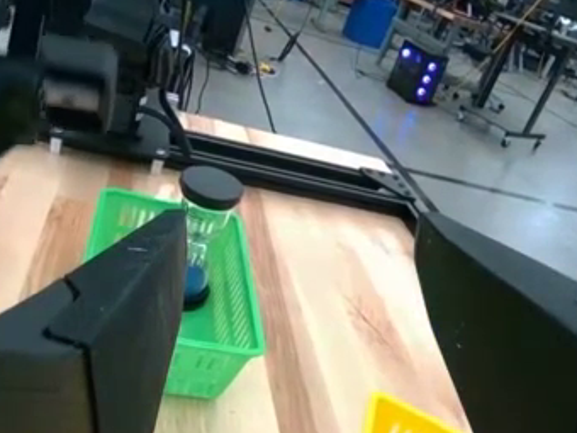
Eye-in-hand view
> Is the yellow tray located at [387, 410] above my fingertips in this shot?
no
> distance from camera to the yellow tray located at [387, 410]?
about 31.5 centimetres
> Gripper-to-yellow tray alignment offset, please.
6.8 centimetres to the right / 20.0 centimetres down
